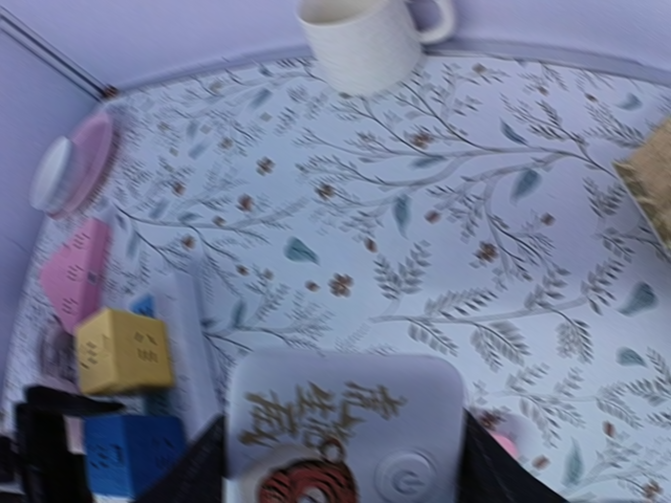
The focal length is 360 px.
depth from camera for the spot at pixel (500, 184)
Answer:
approx. 0.239 metres
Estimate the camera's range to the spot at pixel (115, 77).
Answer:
approx. 0.547 metres
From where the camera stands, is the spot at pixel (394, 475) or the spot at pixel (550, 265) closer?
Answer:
the spot at pixel (394, 475)
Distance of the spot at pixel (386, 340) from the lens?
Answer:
approx. 0.238 metres
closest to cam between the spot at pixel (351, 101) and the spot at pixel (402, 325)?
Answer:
the spot at pixel (402, 325)
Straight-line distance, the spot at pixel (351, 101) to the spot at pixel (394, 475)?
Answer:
approx. 0.307 metres
